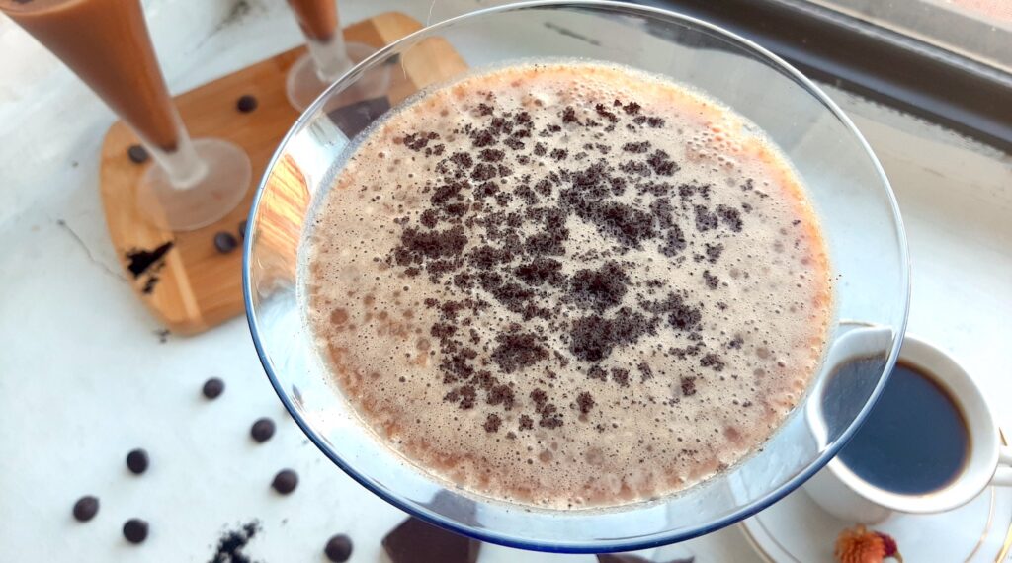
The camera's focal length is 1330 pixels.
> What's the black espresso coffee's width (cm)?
4.8 cm.
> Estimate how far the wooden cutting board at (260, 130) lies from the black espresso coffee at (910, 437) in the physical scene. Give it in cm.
34.8 cm.
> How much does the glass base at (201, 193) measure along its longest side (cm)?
5.8 cm.
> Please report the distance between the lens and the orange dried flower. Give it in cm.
52.4 cm.
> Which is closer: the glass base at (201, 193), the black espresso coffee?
The black espresso coffee.
